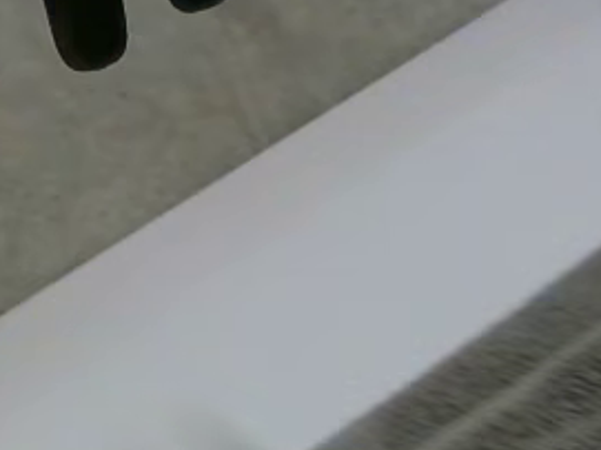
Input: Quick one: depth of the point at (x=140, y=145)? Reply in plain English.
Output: I'd say 0.616 m.
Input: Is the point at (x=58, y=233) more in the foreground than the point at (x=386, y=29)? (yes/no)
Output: yes
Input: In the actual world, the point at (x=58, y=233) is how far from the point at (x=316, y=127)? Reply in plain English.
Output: I get 0.199 m.
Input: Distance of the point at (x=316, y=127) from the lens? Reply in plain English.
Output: Maybe 0.640 m.
